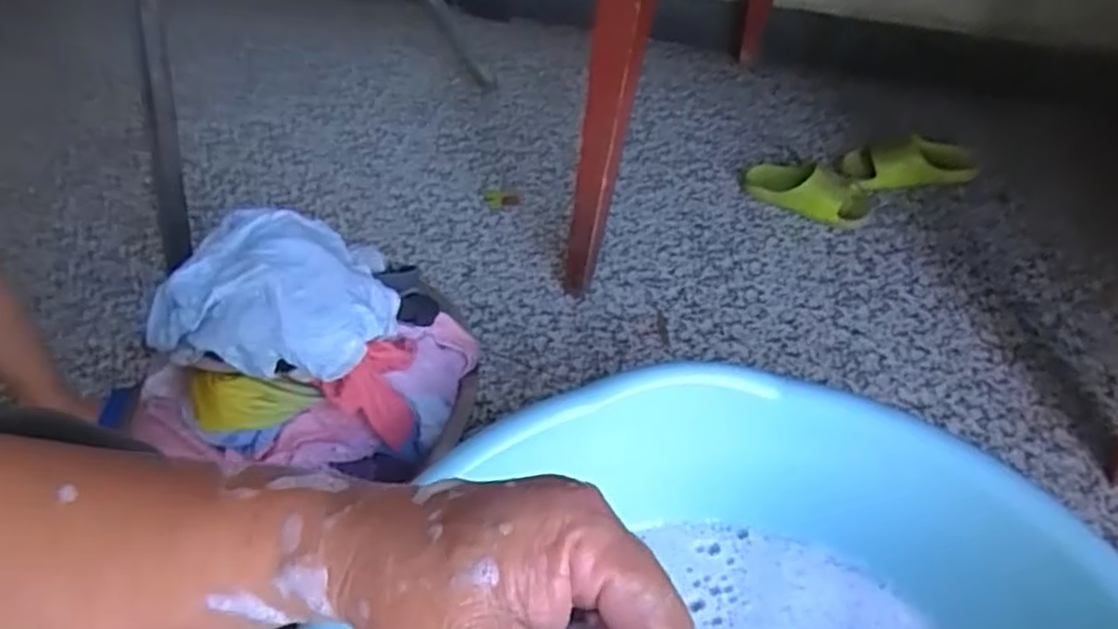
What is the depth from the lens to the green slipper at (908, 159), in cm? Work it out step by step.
Edges: (838, 168), (971, 156)
Real size parallel to the image plane ≈ 18.8 cm
Size in pixels = √((971 - 838)² + (168 - 156)²) = 134 px
Focal length ≈ 750 px
Depth = focal length · real size / size in pixels = 750 · 18.8 / 134 = 105.2 cm
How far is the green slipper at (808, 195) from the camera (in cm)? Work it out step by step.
Edges: (748, 167), (869, 212)
Real size parallel to the image plane ≈ 18.0 cm
Size in pixels = √((869 - 748)² + (212 - 167)²) = 129 px
Depth = focal length · real size / size in pixels = 750 · 18.0 / 129 = 104.7 cm
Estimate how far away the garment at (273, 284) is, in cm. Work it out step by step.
Edges: (154, 295), (399, 295)
Real size parallel to the image plane ≈ 21.1 cm
Size in pixels = 399 - 154 = 245 px
Depth = focal length · real size / size in pixels = 750 · 21.1 / 245 = 64.6 cm
